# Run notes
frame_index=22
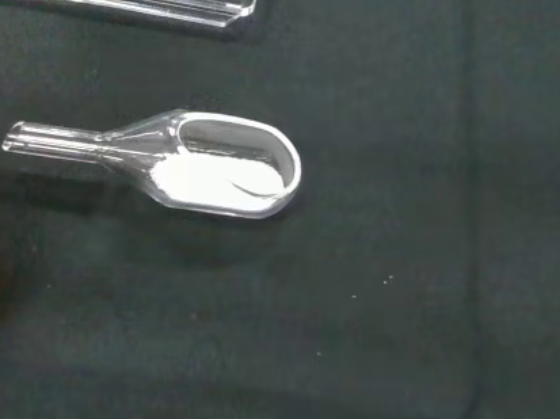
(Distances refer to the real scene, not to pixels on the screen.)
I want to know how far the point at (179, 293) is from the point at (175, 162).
4.9 cm
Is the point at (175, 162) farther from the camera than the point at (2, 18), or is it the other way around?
the point at (2, 18)
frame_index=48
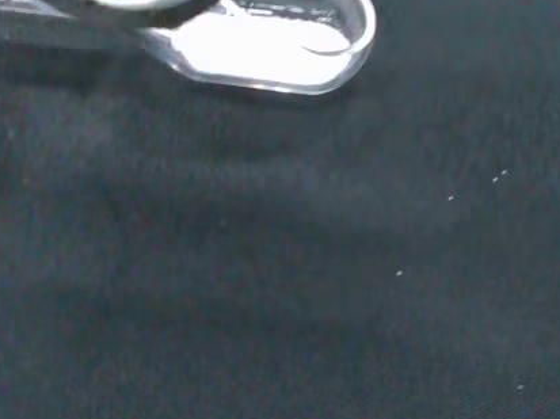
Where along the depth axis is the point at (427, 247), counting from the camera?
19.4 cm
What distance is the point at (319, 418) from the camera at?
17.2 cm
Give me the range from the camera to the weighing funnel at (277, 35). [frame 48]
22.4 cm
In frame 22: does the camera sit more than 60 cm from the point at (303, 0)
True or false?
false
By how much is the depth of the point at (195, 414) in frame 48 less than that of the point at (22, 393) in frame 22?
8.9 cm
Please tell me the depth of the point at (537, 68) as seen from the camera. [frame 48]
22.5 cm
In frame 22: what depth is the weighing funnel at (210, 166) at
30.4 cm
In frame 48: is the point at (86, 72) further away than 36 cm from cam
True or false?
false
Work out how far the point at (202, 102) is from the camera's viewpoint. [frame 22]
33.1 cm
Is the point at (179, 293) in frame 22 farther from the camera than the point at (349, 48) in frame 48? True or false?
true
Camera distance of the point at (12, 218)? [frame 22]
29.7 cm
